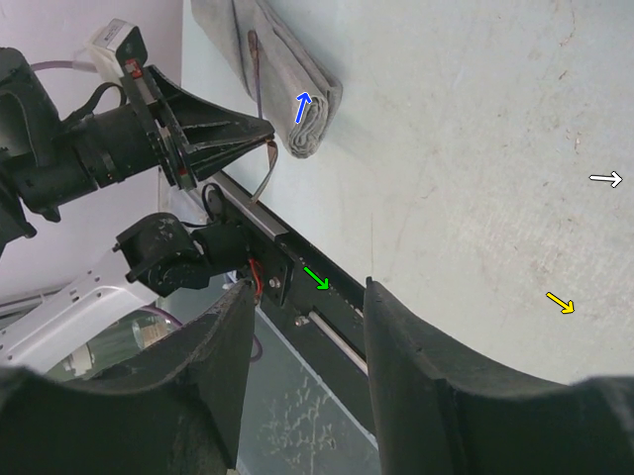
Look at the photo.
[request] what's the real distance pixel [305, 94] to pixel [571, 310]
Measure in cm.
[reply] 25.5
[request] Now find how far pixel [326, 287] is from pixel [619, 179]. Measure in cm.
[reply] 28.6
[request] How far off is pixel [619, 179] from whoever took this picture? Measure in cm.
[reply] 23.2
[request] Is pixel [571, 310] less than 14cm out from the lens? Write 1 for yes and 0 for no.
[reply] 0
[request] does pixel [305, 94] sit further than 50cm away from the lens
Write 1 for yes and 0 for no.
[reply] 0
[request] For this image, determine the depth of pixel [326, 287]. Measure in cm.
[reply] 45.7
